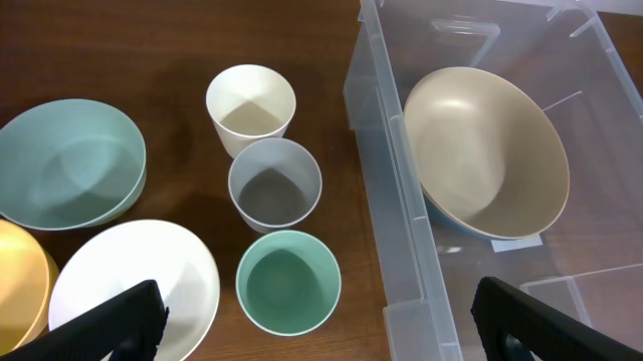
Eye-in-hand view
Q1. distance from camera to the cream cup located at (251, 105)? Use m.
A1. The depth is 0.347 m.

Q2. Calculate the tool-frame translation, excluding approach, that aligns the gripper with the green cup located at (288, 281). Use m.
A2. To center the green cup located at (288, 281) on the tool axis, the gripper moves 0.033 m left and 0.154 m down.

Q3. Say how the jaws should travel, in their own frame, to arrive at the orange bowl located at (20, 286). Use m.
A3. Measured from the fingertips in the end effector's frame, the orange bowl located at (20, 286) lies 0.253 m left, 0.125 m down and 0.132 m forward.

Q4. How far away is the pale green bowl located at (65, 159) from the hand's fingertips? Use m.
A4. Distance is 0.334 m.

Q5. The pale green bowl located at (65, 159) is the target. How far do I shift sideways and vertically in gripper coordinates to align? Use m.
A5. The alignment correction needed for the pale green bowl located at (65, 159) in the gripper's frame is 0.249 m left and 0.047 m down.

